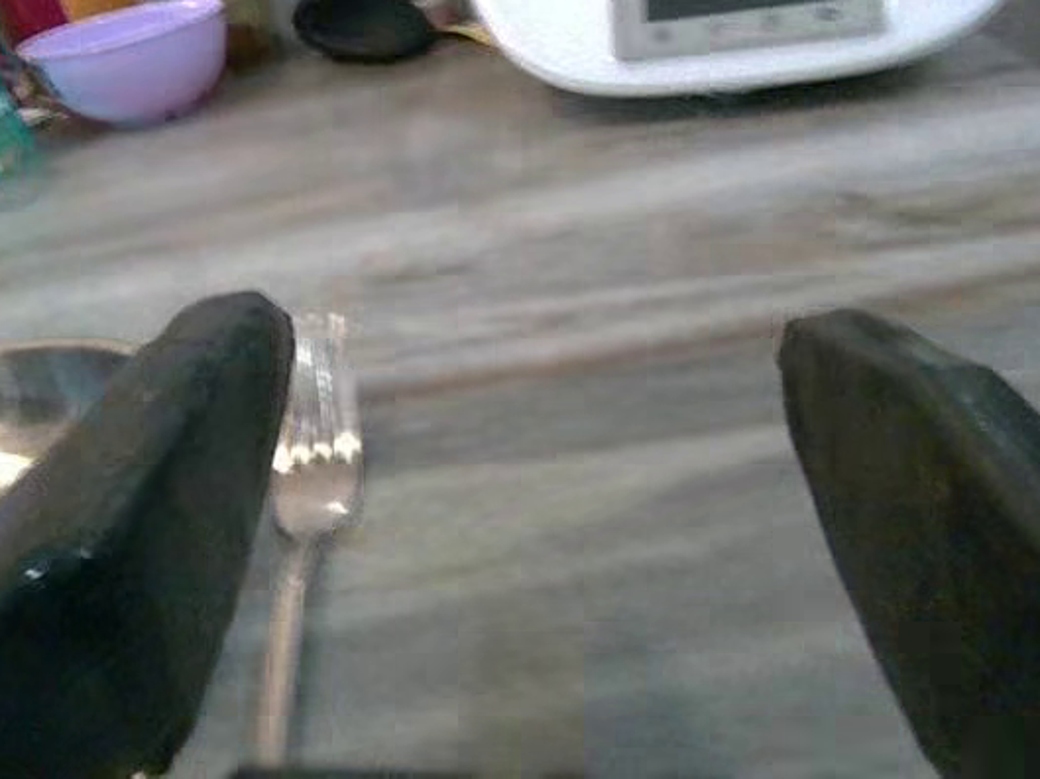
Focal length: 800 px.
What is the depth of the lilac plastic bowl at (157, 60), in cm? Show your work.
True span ~ 11.5 cm
Opposite edges: (51, 87), (225, 44)
Apparent span = sqrt((225 - 51)**2 + (87 - 44)**2) = 179 px
Depth = focal length * true span / apparent span = 800 * 11.5 / 179 = 51.4 cm
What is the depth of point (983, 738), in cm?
6.6
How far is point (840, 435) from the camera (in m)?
0.09
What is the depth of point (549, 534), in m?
0.18
